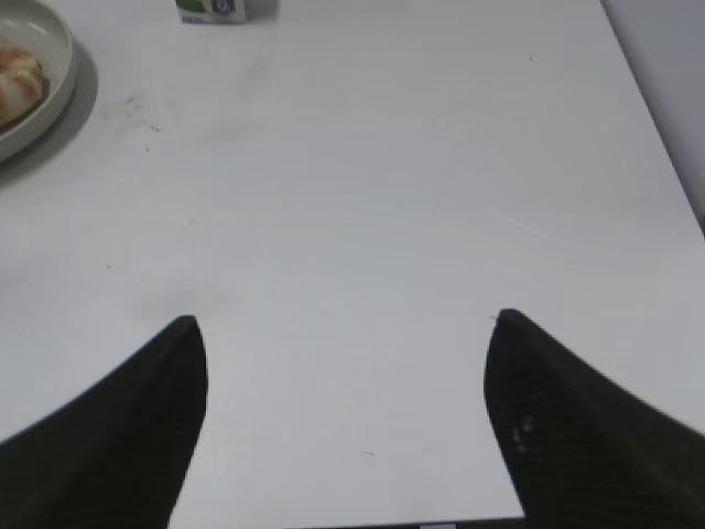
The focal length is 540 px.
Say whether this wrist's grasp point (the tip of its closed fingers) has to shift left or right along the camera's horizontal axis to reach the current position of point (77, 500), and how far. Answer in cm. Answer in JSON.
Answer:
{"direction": "left", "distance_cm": 3.2}

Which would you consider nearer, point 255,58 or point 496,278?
point 496,278

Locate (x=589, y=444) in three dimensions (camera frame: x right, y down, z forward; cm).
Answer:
(3.3, 2.8, 7.6)

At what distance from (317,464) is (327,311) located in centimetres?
9.6

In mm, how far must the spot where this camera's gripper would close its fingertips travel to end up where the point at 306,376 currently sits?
224

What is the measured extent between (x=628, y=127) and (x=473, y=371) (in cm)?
26.1

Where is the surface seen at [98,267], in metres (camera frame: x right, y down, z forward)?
(-0.184, 0.016, 0.390)

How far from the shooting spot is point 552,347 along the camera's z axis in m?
0.10

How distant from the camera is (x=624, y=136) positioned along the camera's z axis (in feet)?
1.46

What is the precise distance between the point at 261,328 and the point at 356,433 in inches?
3.61

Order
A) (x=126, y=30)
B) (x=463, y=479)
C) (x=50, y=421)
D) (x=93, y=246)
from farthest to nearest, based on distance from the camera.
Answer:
(x=126, y=30), (x=93, y=246), (x=463, y=479), (x=50, y=421)

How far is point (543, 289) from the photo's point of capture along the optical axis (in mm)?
367

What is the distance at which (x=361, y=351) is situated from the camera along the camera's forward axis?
34.4cm

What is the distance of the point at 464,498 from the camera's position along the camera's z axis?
296mm

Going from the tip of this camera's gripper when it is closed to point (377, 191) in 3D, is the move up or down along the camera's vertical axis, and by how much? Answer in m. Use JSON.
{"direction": "up", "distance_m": 0.067}

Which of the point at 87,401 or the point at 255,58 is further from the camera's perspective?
the point at 255,58

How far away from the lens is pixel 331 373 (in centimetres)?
33.7

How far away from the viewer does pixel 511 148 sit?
44.2 cm

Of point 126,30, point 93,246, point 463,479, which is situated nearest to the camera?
point 463,479

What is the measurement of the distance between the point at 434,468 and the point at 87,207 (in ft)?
1.04

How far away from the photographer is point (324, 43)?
1.722 ft

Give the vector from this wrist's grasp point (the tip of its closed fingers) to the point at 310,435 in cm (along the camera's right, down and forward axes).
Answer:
(-2.5, 8.6, 19.5)

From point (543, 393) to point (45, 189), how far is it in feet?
1.45

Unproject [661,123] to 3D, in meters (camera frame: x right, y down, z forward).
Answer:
(0.256, -0.101, 0.456)

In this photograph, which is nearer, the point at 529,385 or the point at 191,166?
the point at 529,385

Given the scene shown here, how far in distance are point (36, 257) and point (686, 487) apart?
16.95 inches

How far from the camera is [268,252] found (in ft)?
1.27
